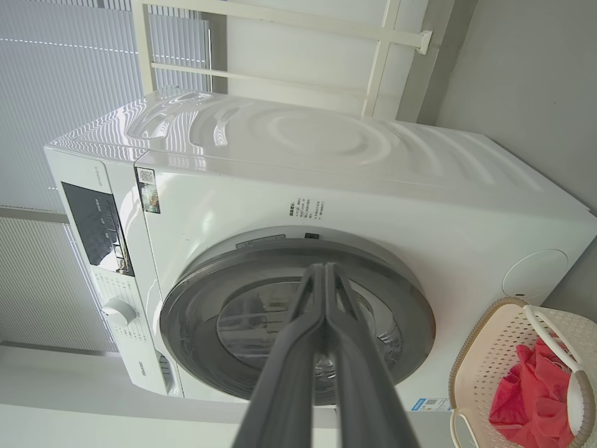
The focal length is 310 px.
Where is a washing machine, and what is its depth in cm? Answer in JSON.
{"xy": [225, 188], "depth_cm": 42.0}
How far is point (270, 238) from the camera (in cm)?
43.3
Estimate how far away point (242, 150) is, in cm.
48.6
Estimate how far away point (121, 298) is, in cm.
53.9
